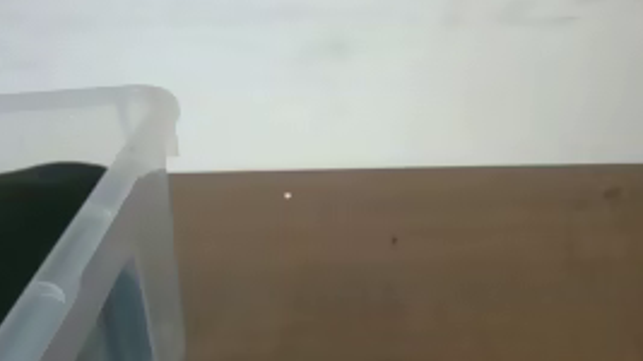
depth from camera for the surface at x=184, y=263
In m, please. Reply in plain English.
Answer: From the look of it, the surface at x=184, y=263 is 0.515 m from the camera.
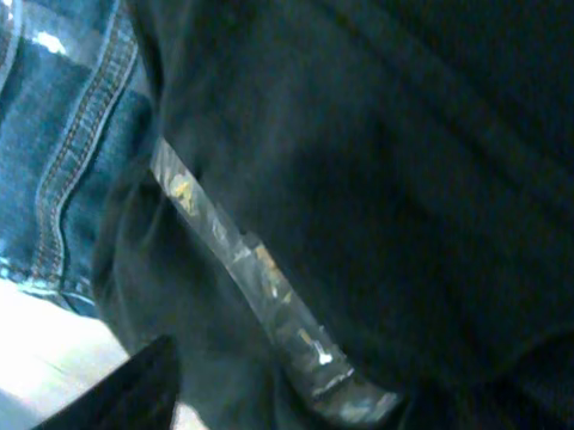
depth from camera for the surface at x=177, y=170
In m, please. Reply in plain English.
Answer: From the look of it, the surface at x=177, y=170 is 0.093 m from the camera.
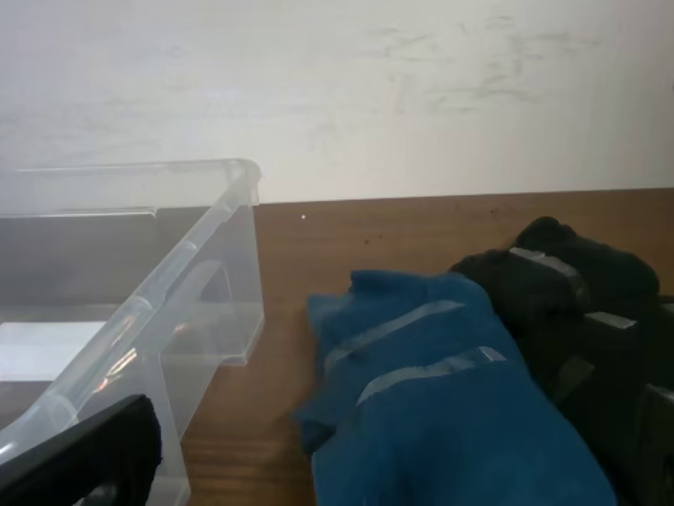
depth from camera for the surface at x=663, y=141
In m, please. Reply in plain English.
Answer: From the look of it, the surface at x=663, y=141 is 0.543 m from the camera.
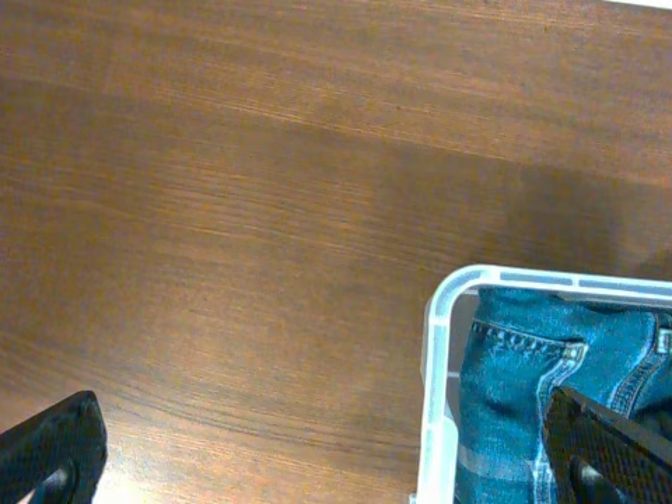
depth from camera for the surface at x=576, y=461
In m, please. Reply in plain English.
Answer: From the look of it, the surface at x=576, y=461 is 0.084 m from the camera.
